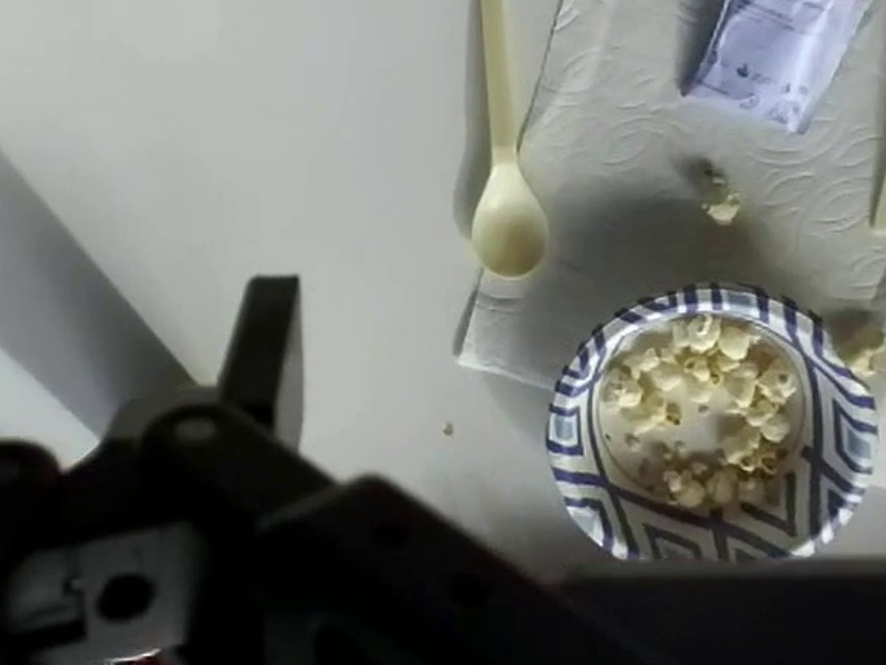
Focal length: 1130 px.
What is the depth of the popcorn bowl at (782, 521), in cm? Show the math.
Real size ≈ 14.7 cm
Edges: (548, 423), (876, 423)
Size in pixels = 876 − 548 = 328 px
Depth = focal length × real size / size in pixels = 1130 × 14.7 / 328 = 50.6 cm
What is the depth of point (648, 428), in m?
0.548
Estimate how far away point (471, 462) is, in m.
0.579
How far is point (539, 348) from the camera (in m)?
0.559
